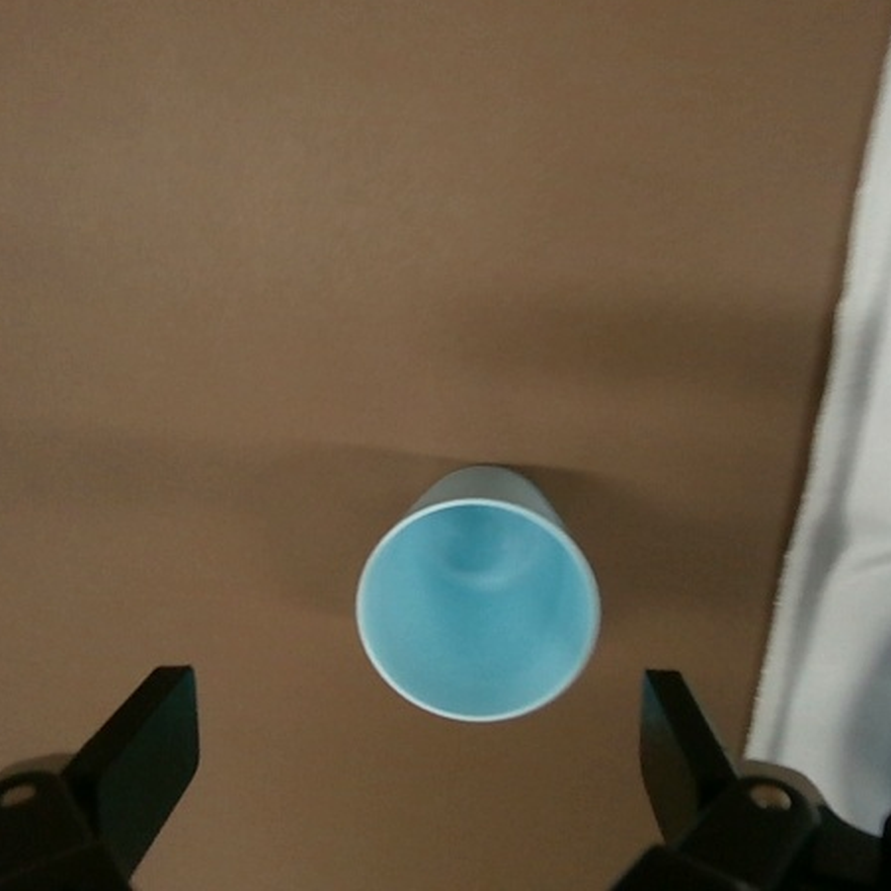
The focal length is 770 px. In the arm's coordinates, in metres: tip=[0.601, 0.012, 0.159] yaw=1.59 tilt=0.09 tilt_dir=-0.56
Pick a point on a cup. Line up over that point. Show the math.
Cup: at (479, 611)
Spot straight below the gripper: (461, 511)
Gap right in the picture ≈ 0.008 m
Gap up in the picture ≈ -0.039 m
Picture right, in the arm's axes = (cos(yaw), sin(yaw)) = (cos(1.59), sin(1.59)) = (-0.019, 1.000)
Picture up, in the arm's axes = (-sin(yaw), cos(yaw)) = (-1.000, -0.019)
Move = gap right × picture right + gap up × picture up = 0.008 × (-0.019, 1.000) + (-0.039) × (-1.000, -0.019) = (0.039, 0.009) m
Target = tip + move = (0.601, 0.012) + (0.039, 0.009) = (0.640, 0.021) m
Distance to move = √(0.039² + 0.009²) = 0.040 m
Lined up before the move (within 0.02 m)? 0.040 ≥ 0.02, so no
